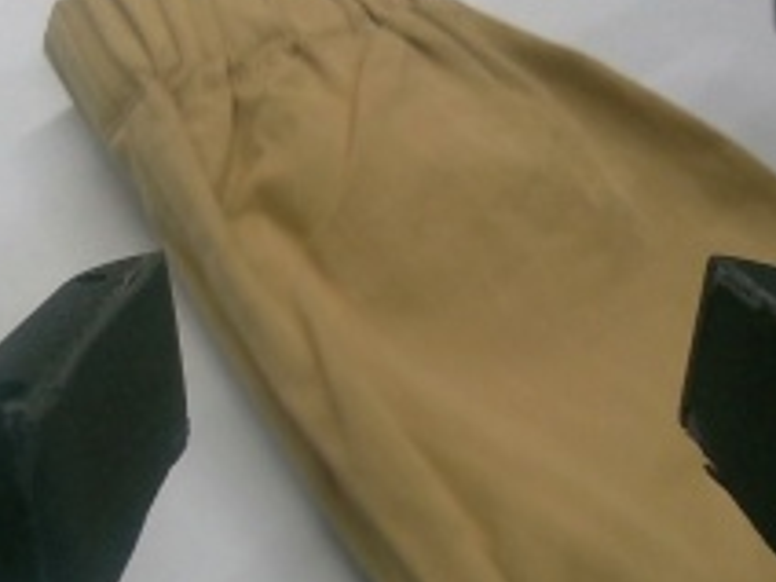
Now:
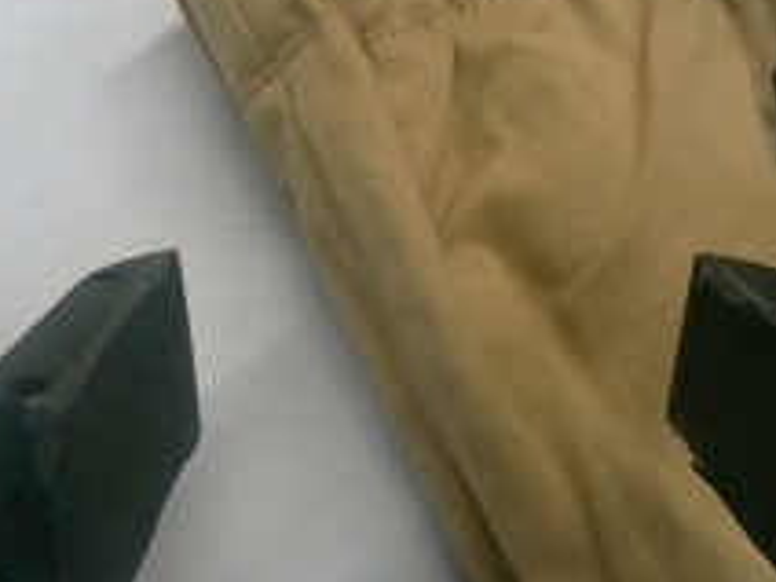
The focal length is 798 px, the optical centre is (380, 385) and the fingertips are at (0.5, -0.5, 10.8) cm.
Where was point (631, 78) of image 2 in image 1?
[347, 108]
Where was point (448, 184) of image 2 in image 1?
[233, 181]
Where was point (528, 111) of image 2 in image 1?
[279, 131]
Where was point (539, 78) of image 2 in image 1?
[286, 112]
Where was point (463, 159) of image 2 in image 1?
[242, 164]
